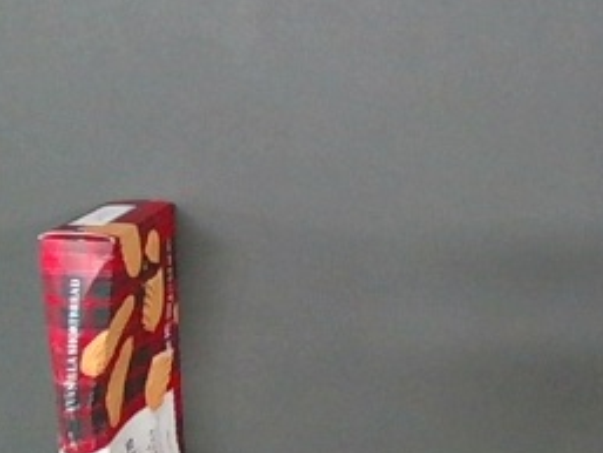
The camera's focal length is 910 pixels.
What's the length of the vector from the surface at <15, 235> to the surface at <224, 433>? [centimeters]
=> 17.3 centimeters
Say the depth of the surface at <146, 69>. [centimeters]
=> 54.4 centimeters
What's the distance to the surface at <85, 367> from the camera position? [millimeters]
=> 470 millimeters
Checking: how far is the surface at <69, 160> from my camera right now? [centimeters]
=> 55.8 centimeters
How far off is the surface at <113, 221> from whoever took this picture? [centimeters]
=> 50.2 centimeters
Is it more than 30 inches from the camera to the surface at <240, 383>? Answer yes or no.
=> no
